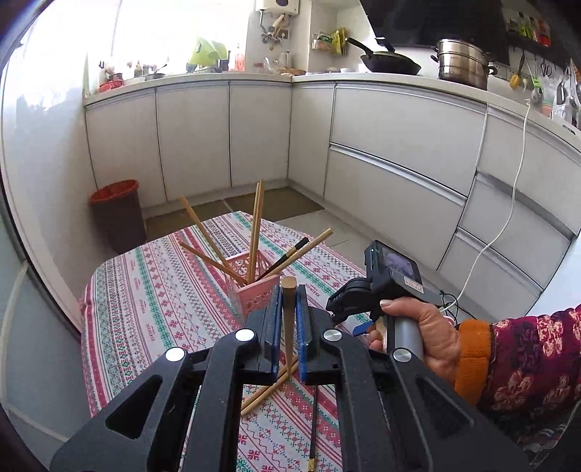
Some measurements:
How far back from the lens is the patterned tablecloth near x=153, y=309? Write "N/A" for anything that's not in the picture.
0.357 m
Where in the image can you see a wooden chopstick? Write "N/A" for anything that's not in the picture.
x=289, y=320
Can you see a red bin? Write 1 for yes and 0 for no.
1
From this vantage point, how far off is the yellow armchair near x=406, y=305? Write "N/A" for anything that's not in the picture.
N/A
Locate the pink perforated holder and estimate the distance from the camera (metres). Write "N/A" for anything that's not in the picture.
x=254, y=294, 0.319 m
